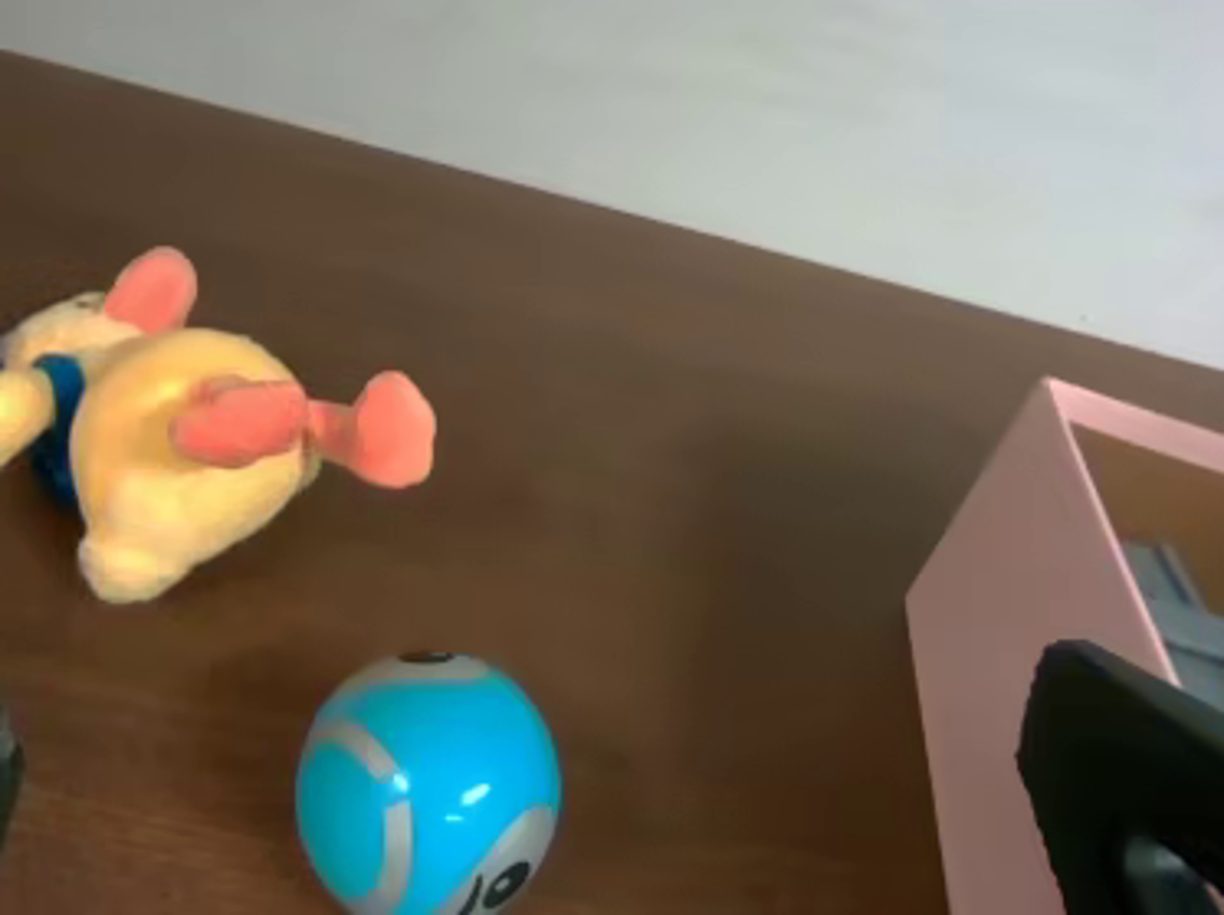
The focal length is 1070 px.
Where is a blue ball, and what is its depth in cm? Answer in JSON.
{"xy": [428, 762], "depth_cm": 21.6}
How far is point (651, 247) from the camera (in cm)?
58.7
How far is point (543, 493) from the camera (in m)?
0.387
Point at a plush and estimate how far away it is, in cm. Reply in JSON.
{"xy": [165, 421], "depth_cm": 27.7}
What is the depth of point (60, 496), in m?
0.316
